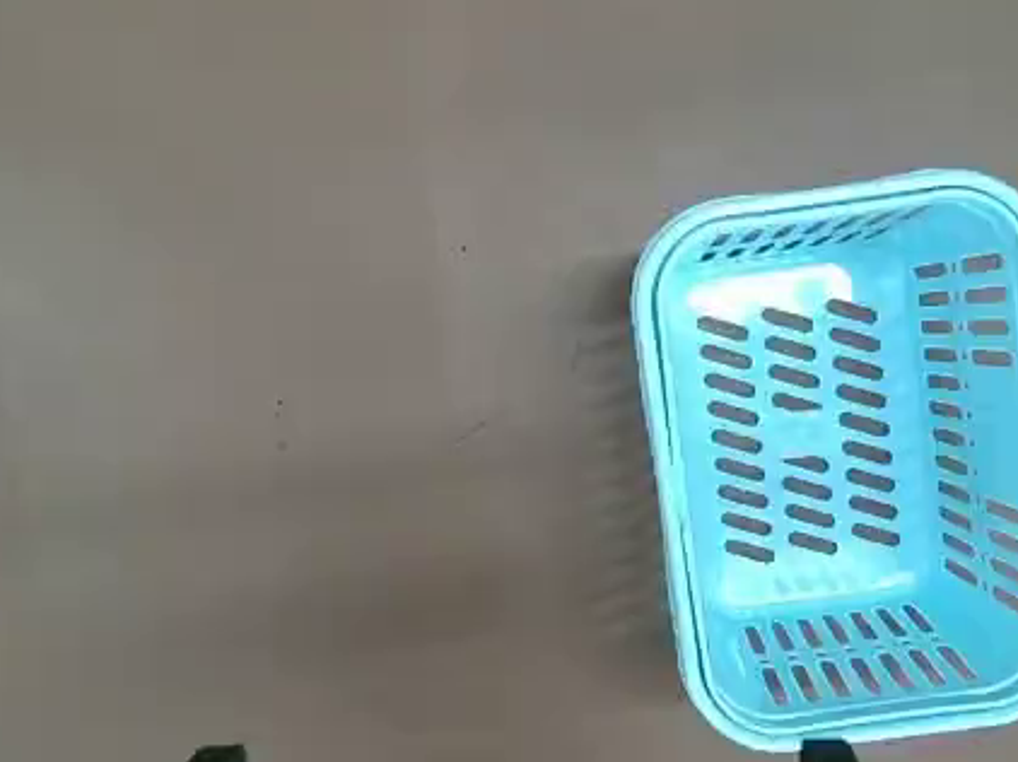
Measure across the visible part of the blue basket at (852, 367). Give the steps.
Real size ≈ 26.7 cm
Edges: (830, 188), (899, 736)
Size in pixels = √((899 - 830)² + (736 - 188)²) = 552 px
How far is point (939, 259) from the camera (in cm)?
51.9
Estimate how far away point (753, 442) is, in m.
0.589
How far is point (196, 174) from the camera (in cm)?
58.4
